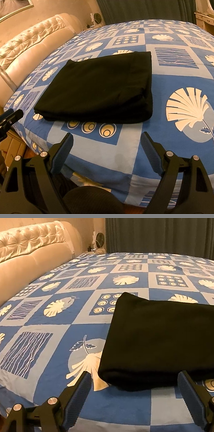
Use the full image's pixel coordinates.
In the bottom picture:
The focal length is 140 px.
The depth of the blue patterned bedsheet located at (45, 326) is 42 cm.
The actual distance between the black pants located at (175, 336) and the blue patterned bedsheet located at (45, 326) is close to 38 cm.
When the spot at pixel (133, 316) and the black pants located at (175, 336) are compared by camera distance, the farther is the spot at pixel (133, 316).
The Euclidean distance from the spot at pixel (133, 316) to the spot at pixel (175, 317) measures 9 cm.
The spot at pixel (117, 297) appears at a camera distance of 50 cm.
